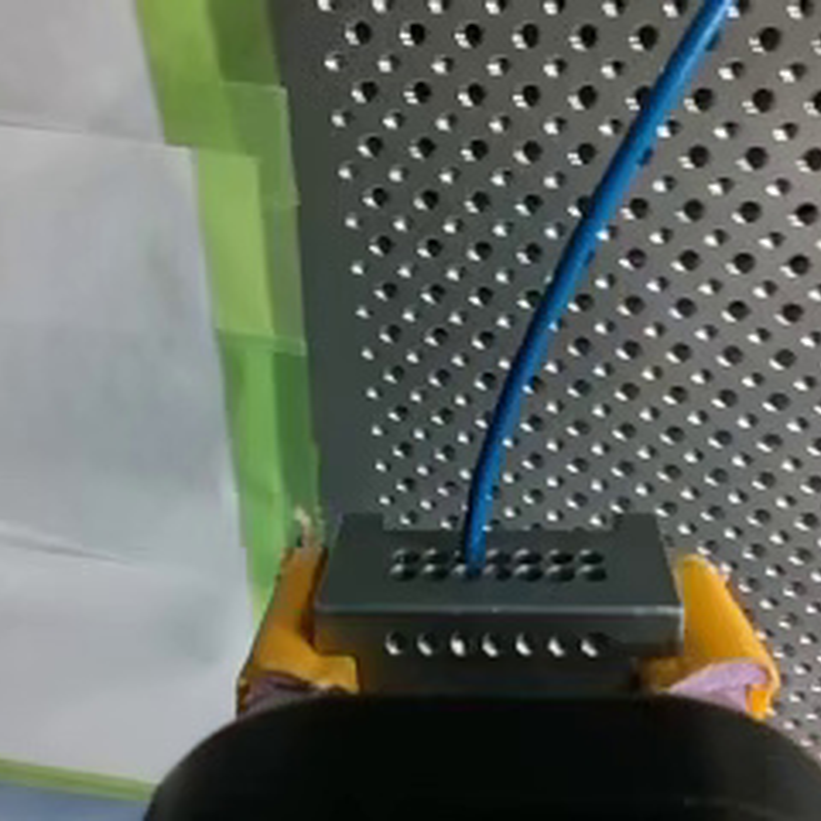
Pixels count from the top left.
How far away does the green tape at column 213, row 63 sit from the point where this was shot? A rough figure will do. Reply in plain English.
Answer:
From the lens, the green tape at column 213, row 63 is about 38 cm away.
